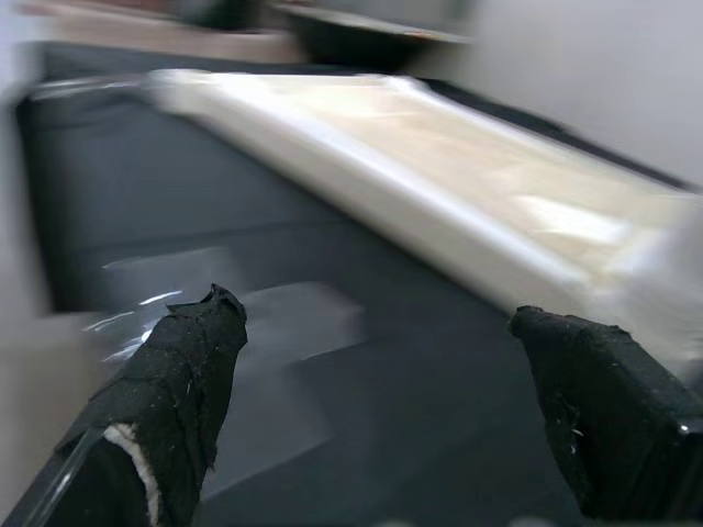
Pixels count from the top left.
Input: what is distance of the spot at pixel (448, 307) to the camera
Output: around 0.250 m
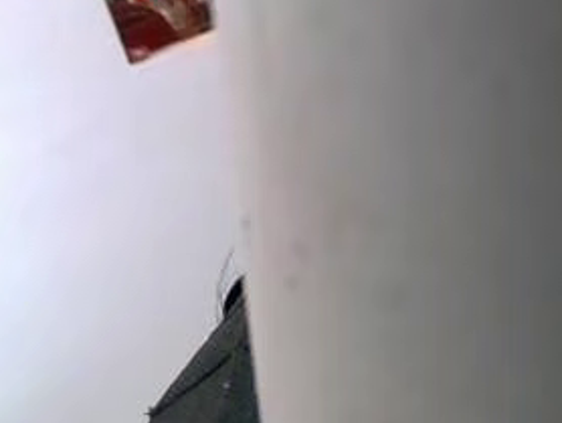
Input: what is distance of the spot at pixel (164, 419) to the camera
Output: around 0.080 m
